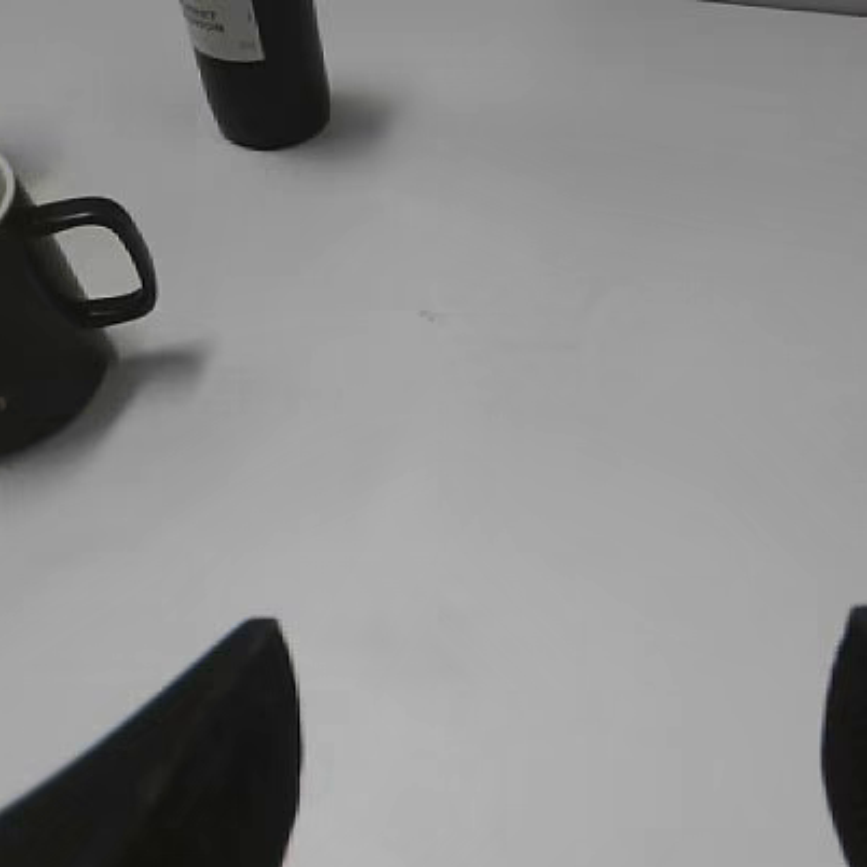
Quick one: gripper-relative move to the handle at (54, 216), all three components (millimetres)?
176 millimetres to the left, then 2 millimetres up, then 285 millimetres forward.
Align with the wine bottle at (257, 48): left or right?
Left.
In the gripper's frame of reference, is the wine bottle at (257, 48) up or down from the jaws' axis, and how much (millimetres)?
51 millimetres up.
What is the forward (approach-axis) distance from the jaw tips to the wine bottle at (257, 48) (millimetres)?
424 millimetres.
